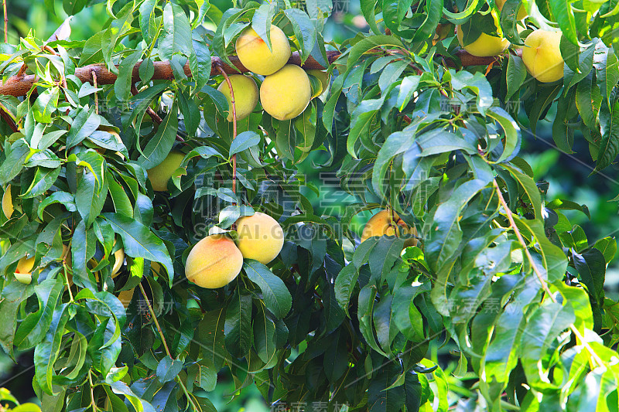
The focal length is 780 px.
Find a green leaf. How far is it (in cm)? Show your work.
Position in the image: (508, 334)
Opposite edges: (490, 381), (531, 274)
Apparent size = √((531 - 490)² + (381 - 274)²) = 115 px
True size ≈ 12.4 cm
Distance = focal length · true size / apparent size = 780 · 12.4 / 115 = 84.1 cm
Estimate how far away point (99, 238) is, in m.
1.01
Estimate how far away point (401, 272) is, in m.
1.09
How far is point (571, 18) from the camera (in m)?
0.96
